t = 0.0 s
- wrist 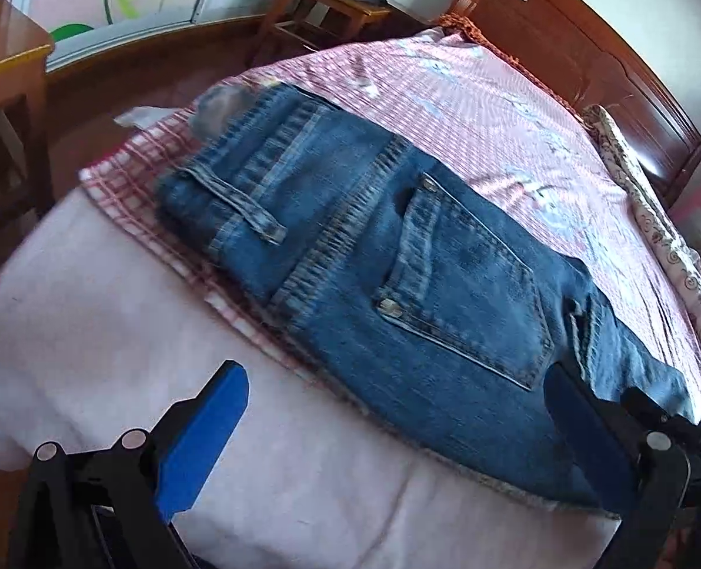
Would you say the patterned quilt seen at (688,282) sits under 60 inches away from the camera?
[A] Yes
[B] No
A
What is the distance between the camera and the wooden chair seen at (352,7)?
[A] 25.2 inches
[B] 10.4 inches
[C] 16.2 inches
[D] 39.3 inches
D
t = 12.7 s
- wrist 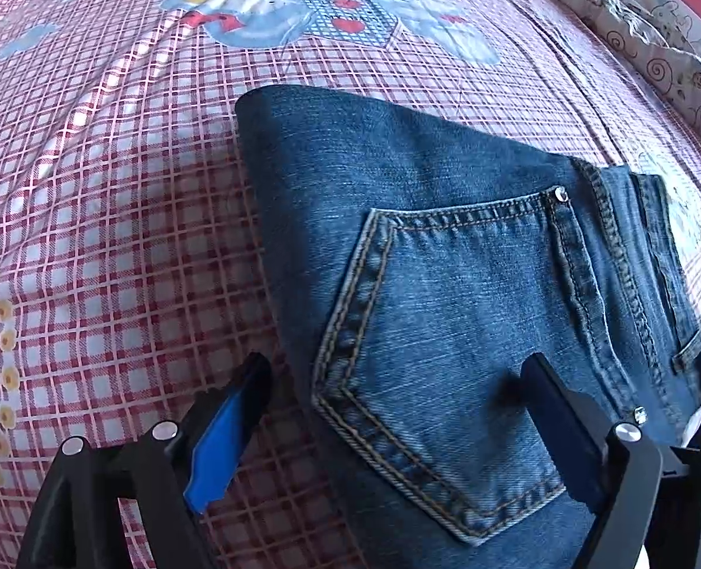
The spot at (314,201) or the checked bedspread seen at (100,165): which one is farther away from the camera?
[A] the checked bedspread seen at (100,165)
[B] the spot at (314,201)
A
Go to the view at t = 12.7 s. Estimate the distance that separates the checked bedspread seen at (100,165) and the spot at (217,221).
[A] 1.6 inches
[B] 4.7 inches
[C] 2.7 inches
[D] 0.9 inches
C
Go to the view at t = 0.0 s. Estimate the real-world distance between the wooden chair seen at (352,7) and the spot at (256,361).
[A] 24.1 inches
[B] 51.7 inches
B
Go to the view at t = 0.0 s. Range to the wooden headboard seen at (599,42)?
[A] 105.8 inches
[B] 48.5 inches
B
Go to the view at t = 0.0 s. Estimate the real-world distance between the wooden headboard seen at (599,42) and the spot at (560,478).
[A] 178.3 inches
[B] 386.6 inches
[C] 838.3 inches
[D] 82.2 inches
D
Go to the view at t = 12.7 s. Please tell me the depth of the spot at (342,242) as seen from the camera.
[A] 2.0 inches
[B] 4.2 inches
B
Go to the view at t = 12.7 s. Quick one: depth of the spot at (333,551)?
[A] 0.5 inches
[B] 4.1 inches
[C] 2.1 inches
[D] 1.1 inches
B
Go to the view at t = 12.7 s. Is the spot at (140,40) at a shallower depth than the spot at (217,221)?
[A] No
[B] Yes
A
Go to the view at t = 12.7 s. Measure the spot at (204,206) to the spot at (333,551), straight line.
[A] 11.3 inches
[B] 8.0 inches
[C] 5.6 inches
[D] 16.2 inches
C
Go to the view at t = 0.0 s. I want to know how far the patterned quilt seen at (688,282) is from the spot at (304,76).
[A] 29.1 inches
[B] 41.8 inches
B
